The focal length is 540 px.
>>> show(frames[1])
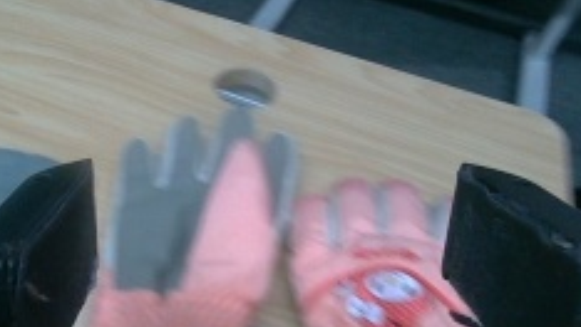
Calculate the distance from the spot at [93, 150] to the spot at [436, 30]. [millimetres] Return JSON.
{"result_mm": 1525}
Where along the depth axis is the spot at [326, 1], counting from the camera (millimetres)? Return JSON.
{"result_mm": 1735}
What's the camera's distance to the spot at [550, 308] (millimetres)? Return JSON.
{"result_mm": 78}
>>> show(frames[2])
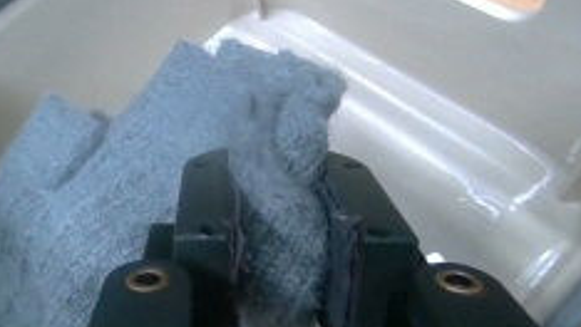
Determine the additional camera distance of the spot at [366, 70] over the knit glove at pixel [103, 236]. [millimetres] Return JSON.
{"result_mm": 135}
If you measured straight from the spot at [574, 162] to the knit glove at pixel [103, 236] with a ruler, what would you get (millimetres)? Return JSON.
{"result_mm": 160}
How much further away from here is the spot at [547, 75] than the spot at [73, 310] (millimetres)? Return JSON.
{"result_mm": 84}
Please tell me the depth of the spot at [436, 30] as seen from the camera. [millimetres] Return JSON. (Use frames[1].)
{"result_mm": 1719}
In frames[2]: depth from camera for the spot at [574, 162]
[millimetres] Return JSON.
{"result_mm": 194}
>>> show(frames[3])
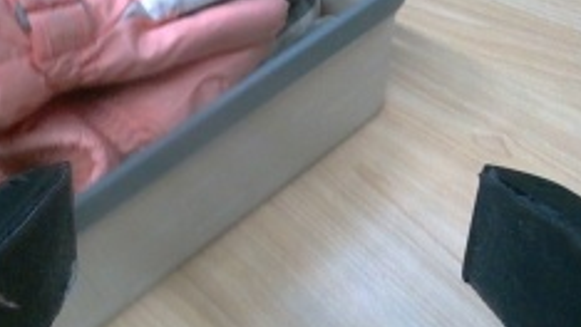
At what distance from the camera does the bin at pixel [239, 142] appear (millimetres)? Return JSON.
{"result_mm": 231}
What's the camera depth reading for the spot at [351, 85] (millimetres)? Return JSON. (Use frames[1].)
{"result_mm": 461}
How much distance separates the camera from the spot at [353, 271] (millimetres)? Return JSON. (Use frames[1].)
{"result_mm": 284}
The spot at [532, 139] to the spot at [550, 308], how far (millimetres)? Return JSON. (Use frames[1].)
{"result_mm": 404}
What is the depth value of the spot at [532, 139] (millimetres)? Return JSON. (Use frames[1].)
{"result_mm": 451}
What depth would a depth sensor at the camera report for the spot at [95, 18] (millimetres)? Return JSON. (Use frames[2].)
{"result_mm": 209}
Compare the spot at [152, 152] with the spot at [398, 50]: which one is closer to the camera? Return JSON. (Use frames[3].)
{"result": "spot at [152, 152]"}
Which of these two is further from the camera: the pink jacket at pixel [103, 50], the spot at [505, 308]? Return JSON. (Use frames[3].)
{"result": "pink jacket at pixel [103, 50]"}
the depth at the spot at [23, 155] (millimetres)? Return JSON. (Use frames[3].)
{"result_mm": 209}
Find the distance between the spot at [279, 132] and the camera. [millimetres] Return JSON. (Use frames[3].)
{"result_mm": 249}
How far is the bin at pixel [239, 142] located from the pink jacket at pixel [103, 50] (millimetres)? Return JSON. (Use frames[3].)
{"result_mm": 68}
